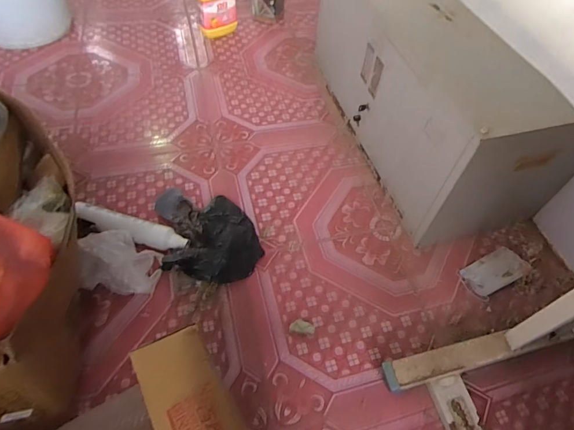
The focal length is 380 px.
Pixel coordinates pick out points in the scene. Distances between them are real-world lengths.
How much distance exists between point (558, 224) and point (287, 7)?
1365 millimetres

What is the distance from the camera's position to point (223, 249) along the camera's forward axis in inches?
35.65

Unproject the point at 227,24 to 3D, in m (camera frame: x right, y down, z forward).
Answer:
(-0.224, -0.721, 1.470)

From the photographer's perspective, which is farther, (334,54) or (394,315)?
(334,54)

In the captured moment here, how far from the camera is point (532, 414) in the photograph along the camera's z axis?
0.764 metres

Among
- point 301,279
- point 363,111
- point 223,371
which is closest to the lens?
point 223,371

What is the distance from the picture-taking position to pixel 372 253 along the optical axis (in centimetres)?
97.8

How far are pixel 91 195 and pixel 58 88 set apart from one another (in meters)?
0.454

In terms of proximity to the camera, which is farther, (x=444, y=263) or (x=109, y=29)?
(x=109, y=29)

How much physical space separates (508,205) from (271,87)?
2.779 feet

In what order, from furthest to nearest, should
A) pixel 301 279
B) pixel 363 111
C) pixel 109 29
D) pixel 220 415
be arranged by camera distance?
pixel 109 29 → pixel 363 111 → pixel 301 279 → pixel 220 415

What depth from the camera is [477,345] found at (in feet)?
2.520

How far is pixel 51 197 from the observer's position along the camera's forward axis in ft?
2.389

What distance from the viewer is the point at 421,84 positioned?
0.809 m

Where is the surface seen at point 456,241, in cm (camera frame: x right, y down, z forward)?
(45.1, 7.1, 99.9)

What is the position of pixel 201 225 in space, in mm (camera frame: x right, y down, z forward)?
(-214, 27, 985)

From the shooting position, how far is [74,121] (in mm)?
1212

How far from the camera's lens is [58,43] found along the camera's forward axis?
149.0cm

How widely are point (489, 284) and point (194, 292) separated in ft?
2.332

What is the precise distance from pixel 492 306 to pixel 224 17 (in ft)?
4.300

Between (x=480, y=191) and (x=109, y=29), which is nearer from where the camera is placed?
(x=480, y=191)

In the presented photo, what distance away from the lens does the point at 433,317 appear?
87.9cm

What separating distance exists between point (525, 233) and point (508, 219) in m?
0.060
